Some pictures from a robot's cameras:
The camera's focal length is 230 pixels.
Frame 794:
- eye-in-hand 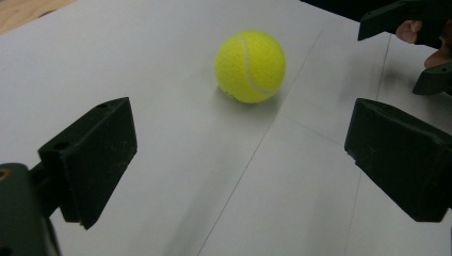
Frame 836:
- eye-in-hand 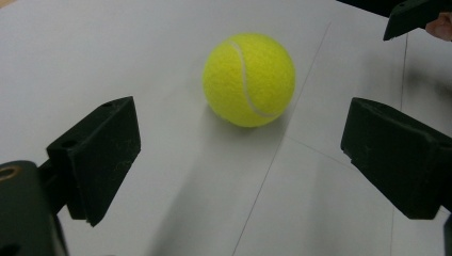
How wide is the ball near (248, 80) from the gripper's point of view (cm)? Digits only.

6.2

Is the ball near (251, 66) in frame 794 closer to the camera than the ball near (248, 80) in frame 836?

No.

